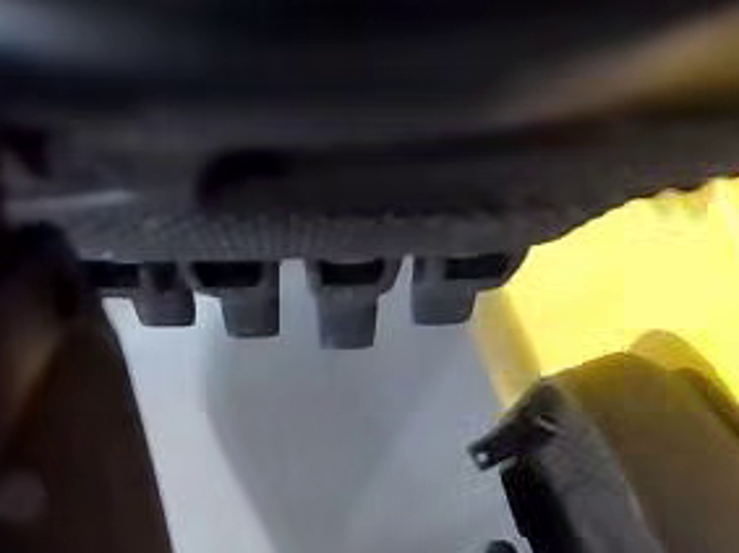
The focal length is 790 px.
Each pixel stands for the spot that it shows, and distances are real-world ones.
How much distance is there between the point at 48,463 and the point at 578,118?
4.6cm

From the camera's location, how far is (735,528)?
248 millimetres

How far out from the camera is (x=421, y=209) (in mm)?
72

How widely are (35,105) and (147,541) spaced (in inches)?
1.42

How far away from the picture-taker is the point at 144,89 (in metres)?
0.055

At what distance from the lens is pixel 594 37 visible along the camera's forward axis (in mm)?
59

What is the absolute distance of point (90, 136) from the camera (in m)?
0.056

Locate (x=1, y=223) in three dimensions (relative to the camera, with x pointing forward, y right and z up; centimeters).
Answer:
(5.8, -2.8, 0.4)

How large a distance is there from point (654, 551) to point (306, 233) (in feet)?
0.729

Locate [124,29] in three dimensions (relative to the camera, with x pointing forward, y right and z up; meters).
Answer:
(0.052, -0.016, 0.016)

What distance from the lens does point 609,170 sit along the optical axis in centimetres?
6.9

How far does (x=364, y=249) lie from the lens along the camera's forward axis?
8.1 centimetres

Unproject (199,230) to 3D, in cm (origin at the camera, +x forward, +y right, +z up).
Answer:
(7.2, -1.5, 0.4)

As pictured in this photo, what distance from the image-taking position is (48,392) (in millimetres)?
54

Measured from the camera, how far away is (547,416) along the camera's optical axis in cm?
30.5

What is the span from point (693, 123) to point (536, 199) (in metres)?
0.012
